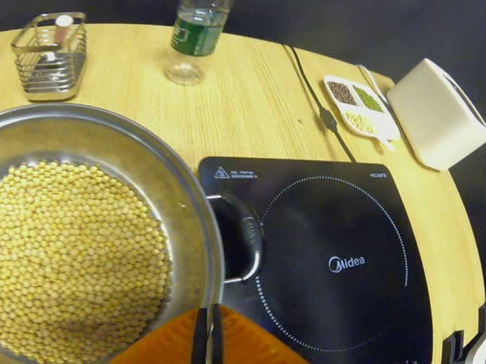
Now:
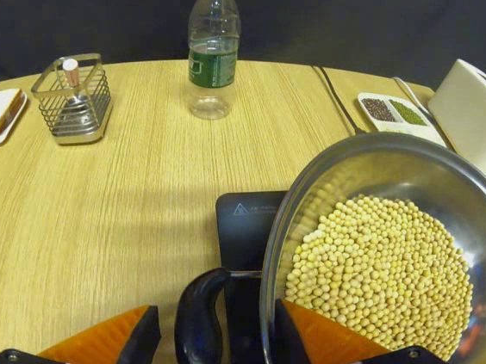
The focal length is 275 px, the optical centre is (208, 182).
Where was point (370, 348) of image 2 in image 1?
on the gripper
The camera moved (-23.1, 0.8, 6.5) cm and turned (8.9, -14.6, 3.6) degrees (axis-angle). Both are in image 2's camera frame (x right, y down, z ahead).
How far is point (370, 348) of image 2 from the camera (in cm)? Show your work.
In image 1: it moves with the camera, so can't triangulate
Depth by eye ≈ 7.9 cm
